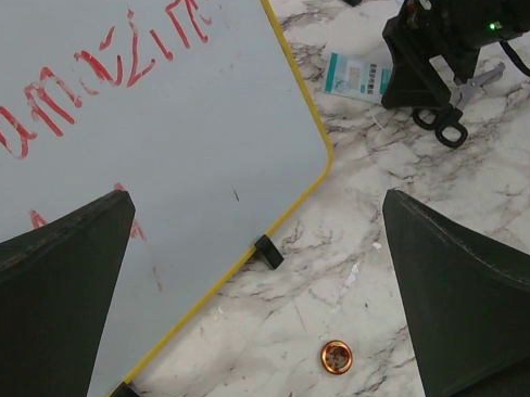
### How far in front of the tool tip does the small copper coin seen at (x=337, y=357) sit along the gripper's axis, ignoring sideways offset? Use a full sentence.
The along-axis distance from the fingertips to the small copper coin seen at (x=337, y=357) works out to 0.9 cm.

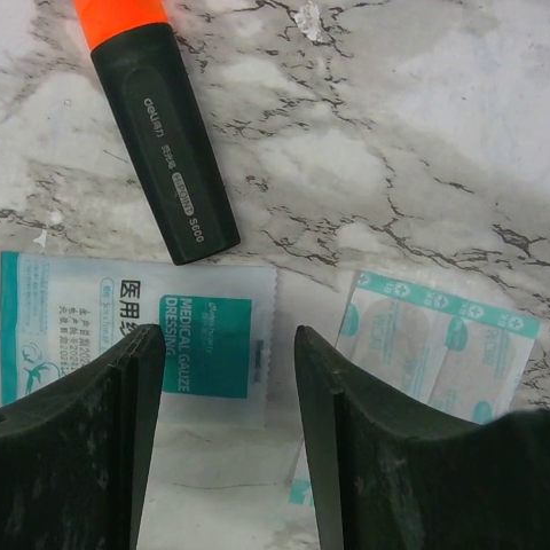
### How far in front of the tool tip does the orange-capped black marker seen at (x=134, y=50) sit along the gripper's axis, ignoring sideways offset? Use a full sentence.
The along-axis distance from the fingertips to the orange-capped black marker seen at (x=134, y=50) works out to 5.9 cm.

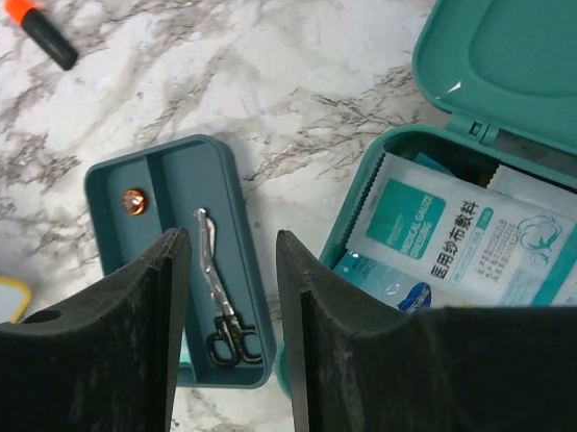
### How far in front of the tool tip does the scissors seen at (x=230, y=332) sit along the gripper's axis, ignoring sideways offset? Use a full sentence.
The along-axis distance from the fingertips to the scissors seen at (x=230, y=332) works out to 5.5 cm.

